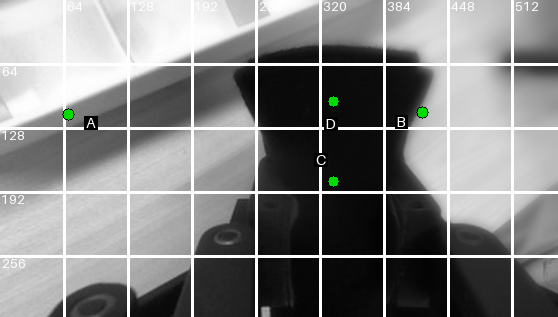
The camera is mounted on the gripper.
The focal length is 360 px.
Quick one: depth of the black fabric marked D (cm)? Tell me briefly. Approximately 7.8 centimetres.
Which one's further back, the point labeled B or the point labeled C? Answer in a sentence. That's the point labeled B.
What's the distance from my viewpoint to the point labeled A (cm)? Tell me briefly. 13.2 centimetres or so.
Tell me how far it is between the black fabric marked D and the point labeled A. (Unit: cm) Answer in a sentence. They're about 10.3 centimetres apart.
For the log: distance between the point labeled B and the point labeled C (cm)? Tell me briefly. About 18.4 centimetres.
